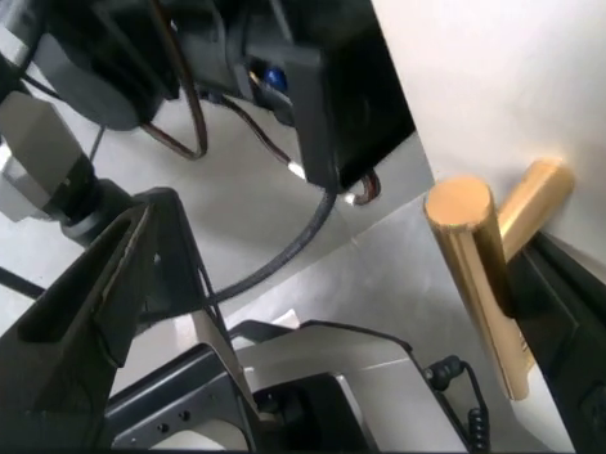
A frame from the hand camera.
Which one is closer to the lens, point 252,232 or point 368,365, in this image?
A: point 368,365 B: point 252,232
A
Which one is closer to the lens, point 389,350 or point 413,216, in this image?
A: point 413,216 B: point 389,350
B
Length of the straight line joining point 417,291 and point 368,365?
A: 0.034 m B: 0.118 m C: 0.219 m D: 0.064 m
C
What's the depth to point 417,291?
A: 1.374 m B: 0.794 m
B
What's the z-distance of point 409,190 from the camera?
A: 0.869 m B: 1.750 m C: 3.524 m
A
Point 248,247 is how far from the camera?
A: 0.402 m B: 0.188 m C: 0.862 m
C
